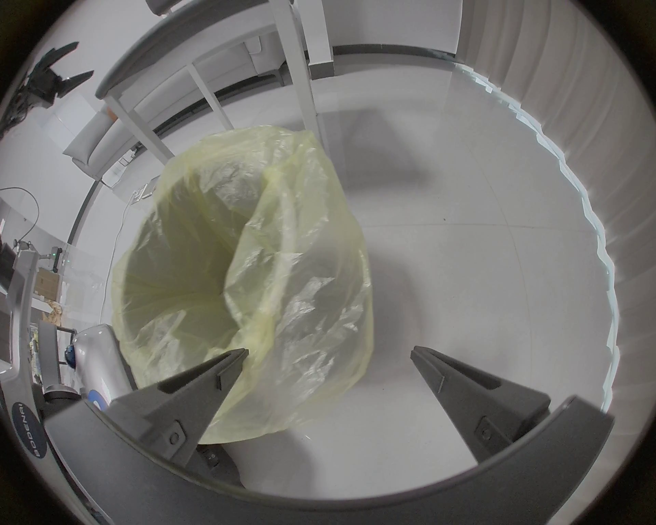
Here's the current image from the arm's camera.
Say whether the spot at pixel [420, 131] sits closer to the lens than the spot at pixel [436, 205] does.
no
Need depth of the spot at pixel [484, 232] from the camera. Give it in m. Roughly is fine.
0.32 m
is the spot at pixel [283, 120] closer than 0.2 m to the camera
no
